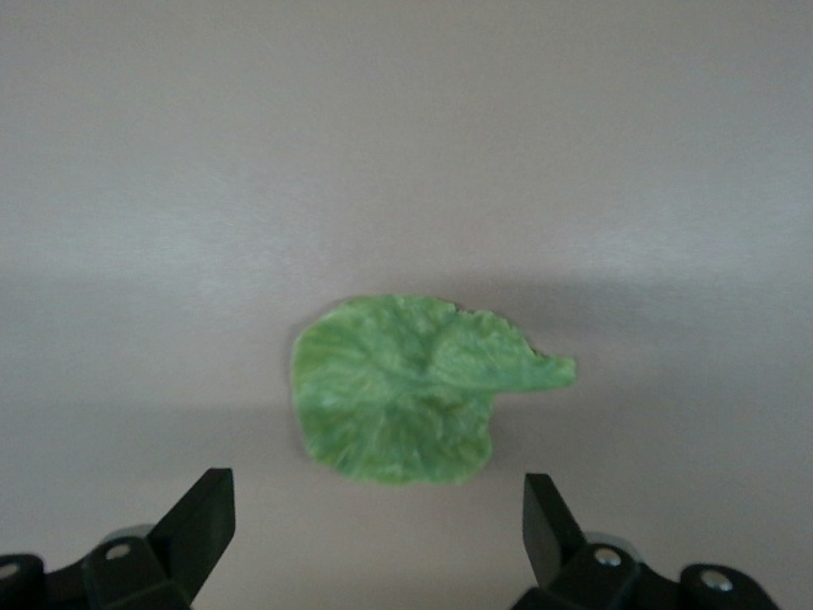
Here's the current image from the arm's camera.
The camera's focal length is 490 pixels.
- width of the leaf: 0.138 m
- camera-to-leaf distance: 0.268 m
